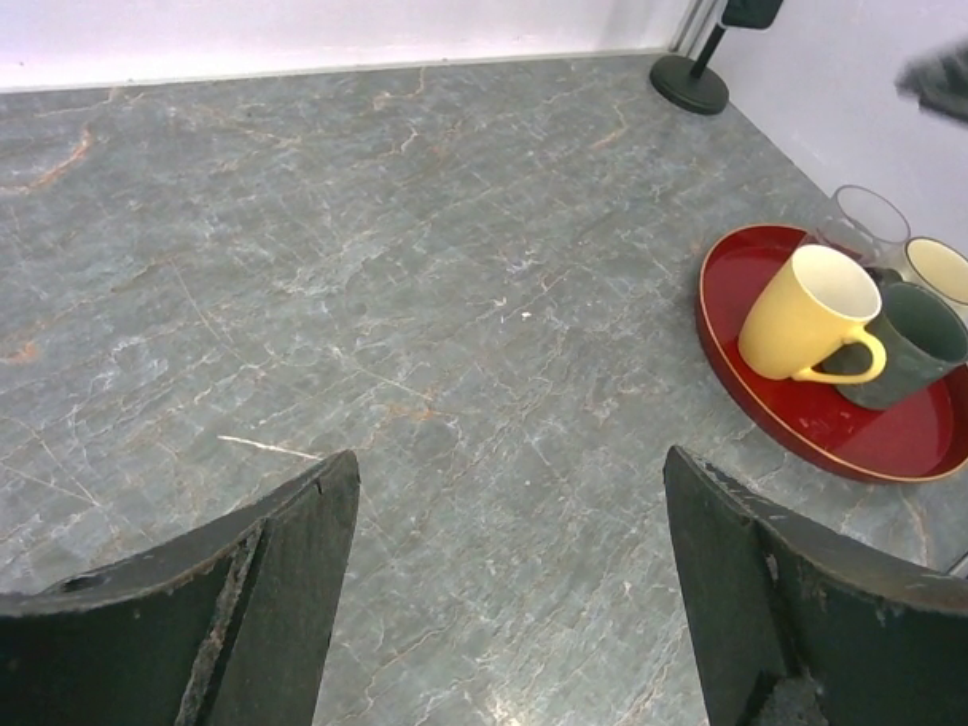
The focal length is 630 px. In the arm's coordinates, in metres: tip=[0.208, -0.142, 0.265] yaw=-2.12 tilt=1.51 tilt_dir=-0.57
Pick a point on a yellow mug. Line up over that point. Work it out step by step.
Yellow mug: pixel (815, 309)
Spot straight below the gripper: (399, 675)
Offset right in the image ≈ 0.282 m
Offset up in the image ≈ 0.255 m
Image right, in the arm's axes = (cos(yaw), sin(yaw)) = (cos(-2.12), sin(-2.12)) = (-0.522, -0.853)
Image up, in the arm's axes = (-sin(yaw), cos(yaw)) = (0.853, -0.522)
Move = offset right × image right + offset up × image up = 0.282 × (-0.522, -0.853) + 0.255 × (0.853, -0.522) = (0.070, -0.374) m
Target = tip + move = (0.208, -0.142) + (0.070, -0.374) = (0.278, -0.516) m
Distance to move = √(0.070² + (-0.374)²) = 0.380 m
Lined up to begin with (within 0.02 m)? 0.380 ≥ 0.02, so no
